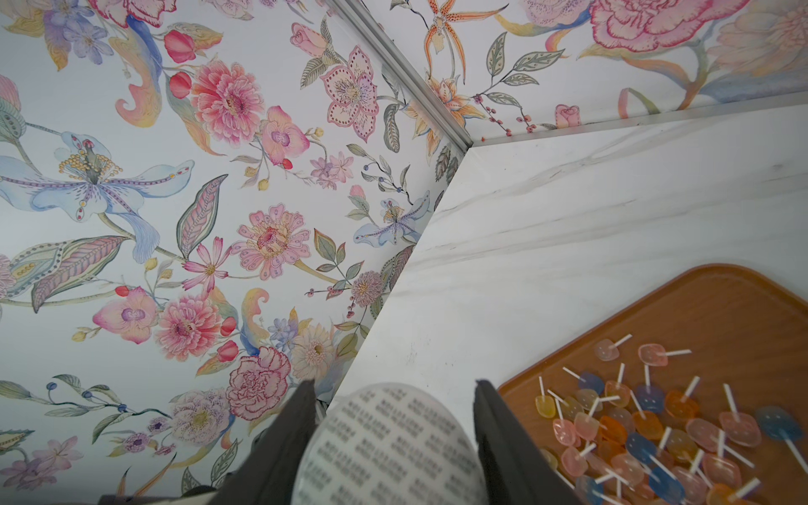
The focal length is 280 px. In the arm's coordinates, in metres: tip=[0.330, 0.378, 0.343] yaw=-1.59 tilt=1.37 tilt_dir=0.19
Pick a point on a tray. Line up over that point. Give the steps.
Tray: pixel (722, 312)
Spot straight below the gripper: (396, 403)
Offset right in the picture ≈ 0.129 m
Offset up in the picture ≈ 0.123 m
Picture right, in the arm's axes = (cos(yaw), sin(yaw)) = (cos(-1.59), sin(-1.59)) = (-0.019, -1.000)
Picture up, in the arm's axes = (-sin(yaw), cos(yaw)) = (1.000, -0.019)
Move = offset right × picture right + offset up × picture up = 0.129 × (-0.019, -1.000) + 0.123 × (1.000, -0.019) = (0.121, -0.131) m
Goal = tip + move = (0.330, 0.378) + (0.121, -0.131) = (0.451, 0.247) m
Length of the move = √(0.121² + (-0.131)²) = 0.178 m
Already lined up (within 0.02 m)? 0.178 ≥ 0.02, so no
